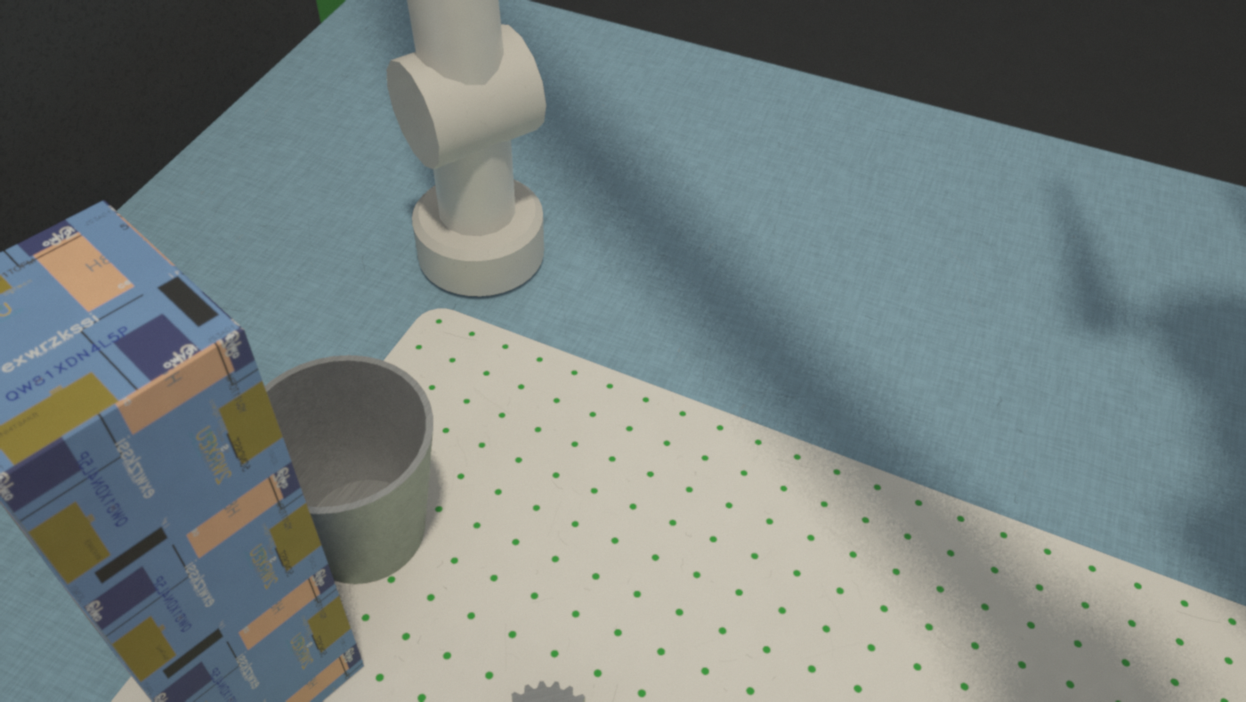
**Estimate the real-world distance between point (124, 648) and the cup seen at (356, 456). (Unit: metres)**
approximately 0.179 m

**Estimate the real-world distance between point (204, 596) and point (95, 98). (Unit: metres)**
approximately 0.484 m

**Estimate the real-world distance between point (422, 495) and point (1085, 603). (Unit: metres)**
approximately 0.300 m

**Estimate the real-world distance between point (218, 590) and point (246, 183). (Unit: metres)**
approximately 0.370 m

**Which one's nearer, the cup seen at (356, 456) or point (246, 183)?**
the cup seen at (356, 456)

